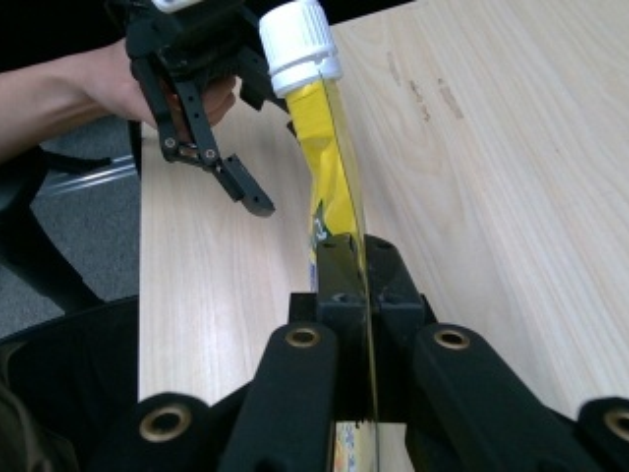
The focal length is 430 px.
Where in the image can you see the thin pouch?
(327, 168)

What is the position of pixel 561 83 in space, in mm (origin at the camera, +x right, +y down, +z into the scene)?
(205, -127, 354)

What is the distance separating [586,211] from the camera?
0.30m

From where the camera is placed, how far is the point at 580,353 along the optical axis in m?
0.26

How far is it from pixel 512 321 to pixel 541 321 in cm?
1.8

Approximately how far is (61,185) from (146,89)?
1.26m

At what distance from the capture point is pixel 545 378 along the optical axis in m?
0.26

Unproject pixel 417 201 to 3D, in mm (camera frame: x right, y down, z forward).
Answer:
(79, -26, 330)

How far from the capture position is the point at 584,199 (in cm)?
30.4

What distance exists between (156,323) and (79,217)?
1075 millimetres

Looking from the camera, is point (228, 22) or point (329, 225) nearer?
point (329, 225)

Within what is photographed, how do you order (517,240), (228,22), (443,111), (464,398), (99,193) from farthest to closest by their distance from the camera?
(99,193), (443,111), (517,240), (228,22), (464,398)

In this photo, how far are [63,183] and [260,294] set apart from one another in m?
1.24

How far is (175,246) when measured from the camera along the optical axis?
0.35 metres

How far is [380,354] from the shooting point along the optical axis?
3.24 inches

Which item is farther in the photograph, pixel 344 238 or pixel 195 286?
pixel 195 286

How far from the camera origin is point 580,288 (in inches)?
10.91

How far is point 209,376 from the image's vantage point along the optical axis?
297mm
